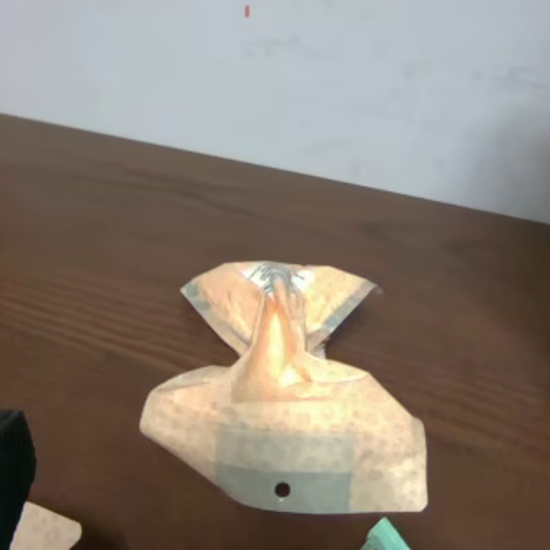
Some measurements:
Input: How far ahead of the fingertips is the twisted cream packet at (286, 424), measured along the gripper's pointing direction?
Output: 5.0 inches ahead.
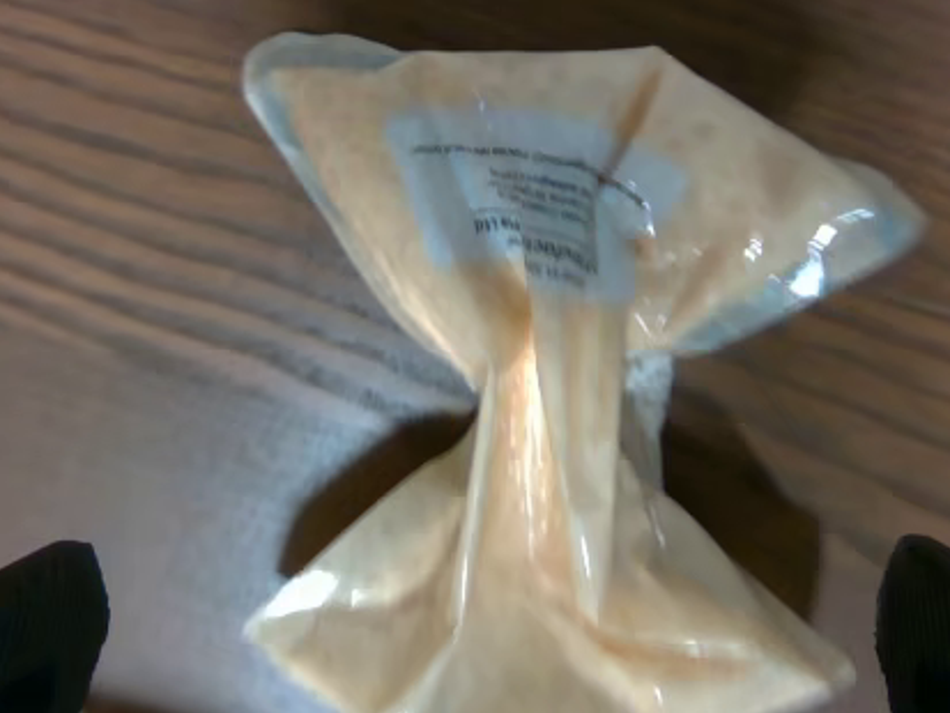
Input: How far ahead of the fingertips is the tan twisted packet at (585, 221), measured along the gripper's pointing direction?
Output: 2.5 inches ahead.
